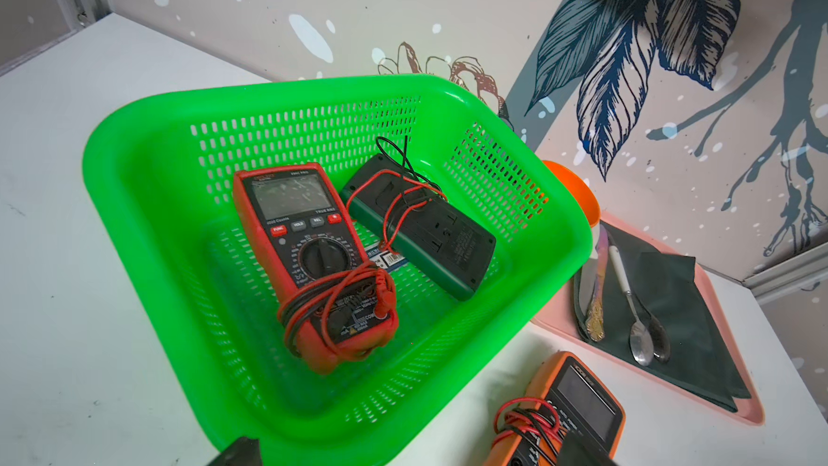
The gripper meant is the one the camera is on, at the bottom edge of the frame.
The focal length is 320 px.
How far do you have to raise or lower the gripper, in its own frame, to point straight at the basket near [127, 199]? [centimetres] Shift 4.1 centimetres up.
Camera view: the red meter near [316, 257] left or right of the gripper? Left, as far as I can tell.
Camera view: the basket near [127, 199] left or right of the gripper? Left, as far as I can tell.
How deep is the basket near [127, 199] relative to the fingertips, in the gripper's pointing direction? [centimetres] 11.0 centimetres along the approach axis.
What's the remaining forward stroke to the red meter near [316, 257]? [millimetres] I'd say 160 millimetres.
